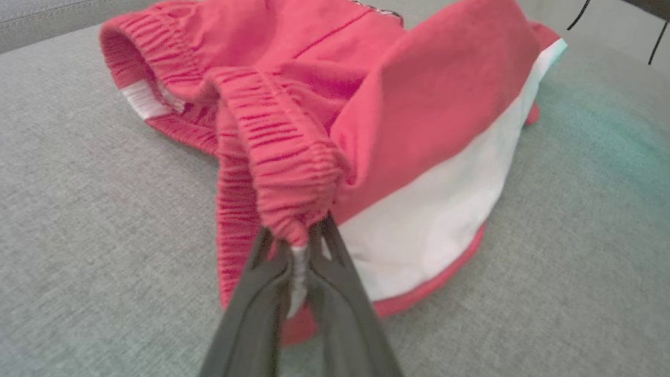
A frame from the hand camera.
**Question:** distance camera the surface at (485, 164)
No need to be exact. Answer in a sentence.
**Answer:** The camera's distance to the surface at (485, 164) comes out to 7 inches.

**Question:** I'd like the distance from the camera to the surface at (58, 305). No need to be exact. Answer in a sentence.
**Answer:** Along the camera's viewing axis, the surface at (58, 305) is 4 inches out.

**Question:** Is it the case that the surface at (605, 200) lies farther from the camera than the surface at (608, 35)? (yes/no)
**Answer:** No

**Question:** Find the distance between the surface at (311, 229) and the camera. No need to be exact. Answer in a sentence.
**Answer:** The camera's distance to the surface at (311, 229) comes out to 4 inches.

**Question:** Can you estimate how far the surface at (103, 138) is from the surface at (485, 164)? No need to be exact. Answer in a sentence.
**Answer:** The surface at (485, 164) and the surface at (103, 138) sit about 7 inches from each other.

**Question:** Camera-to-surface at (51, 126) range? No need to be exact. Answer in a sentence.
**Answer:** The estimated depth of the surface at (51, 126) from the camera is 6 inches.

